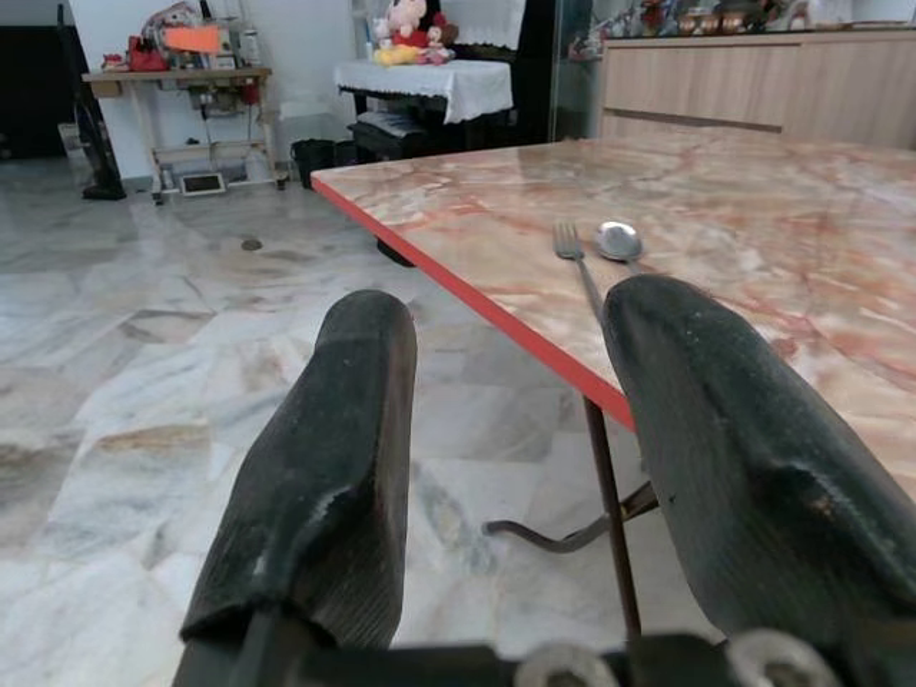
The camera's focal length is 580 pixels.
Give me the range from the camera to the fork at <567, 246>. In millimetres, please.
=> 508 millimetres
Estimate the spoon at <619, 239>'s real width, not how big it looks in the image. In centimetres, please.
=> 4.0 centimetres
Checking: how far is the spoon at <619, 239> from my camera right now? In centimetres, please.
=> 48.2 centimetres
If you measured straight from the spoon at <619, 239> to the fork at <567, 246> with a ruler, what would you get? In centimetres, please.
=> 4.6 centimetres
